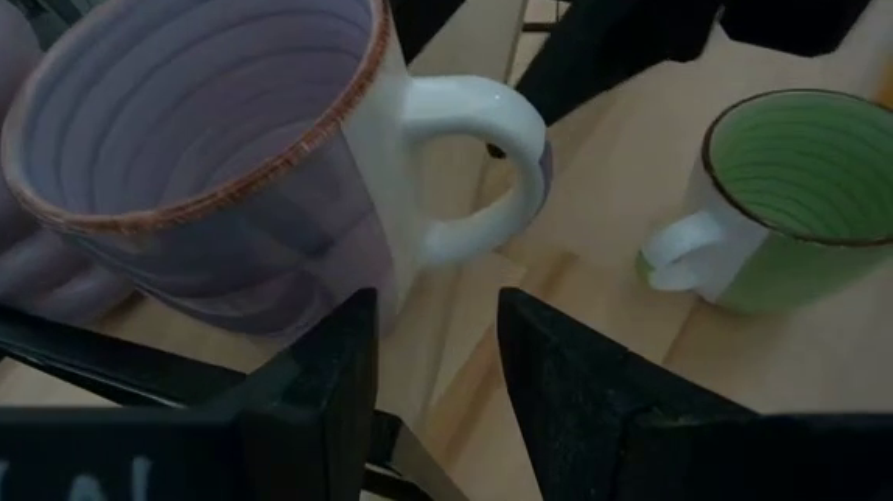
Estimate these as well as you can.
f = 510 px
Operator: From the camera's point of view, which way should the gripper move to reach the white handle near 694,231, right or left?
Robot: right
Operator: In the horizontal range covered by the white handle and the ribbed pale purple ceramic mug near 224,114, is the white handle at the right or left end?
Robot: right
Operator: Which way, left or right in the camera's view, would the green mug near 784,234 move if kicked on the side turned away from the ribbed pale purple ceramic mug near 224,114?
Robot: left
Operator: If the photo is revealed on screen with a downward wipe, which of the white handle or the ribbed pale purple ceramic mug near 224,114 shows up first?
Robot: the ribbed pale purple ceramic mug
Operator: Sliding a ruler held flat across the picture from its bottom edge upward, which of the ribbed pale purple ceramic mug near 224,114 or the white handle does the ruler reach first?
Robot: the white handle
